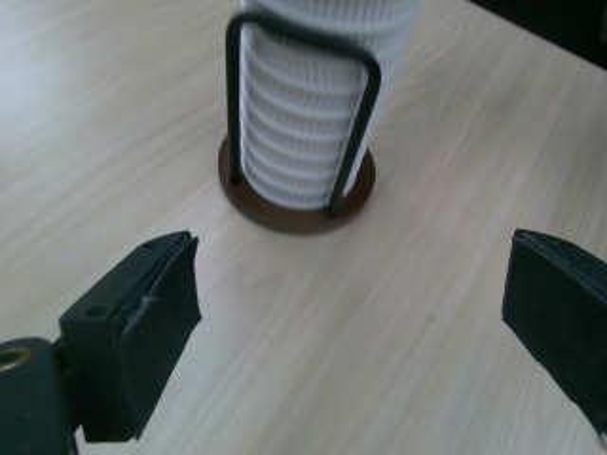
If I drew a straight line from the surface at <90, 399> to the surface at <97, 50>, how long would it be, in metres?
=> About 0.337 metres.
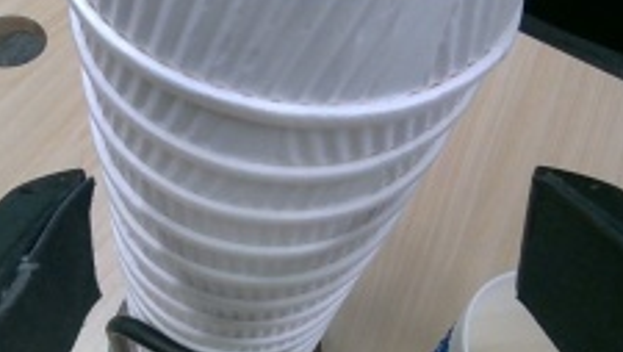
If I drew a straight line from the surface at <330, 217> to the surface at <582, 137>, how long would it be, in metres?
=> About 0.394 metres.
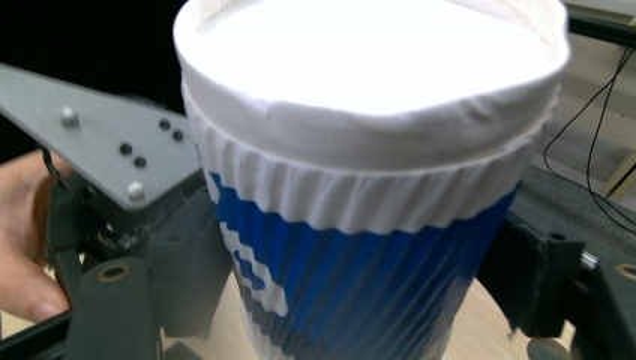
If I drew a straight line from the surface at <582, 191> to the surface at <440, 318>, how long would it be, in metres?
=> About 1.709 metres.
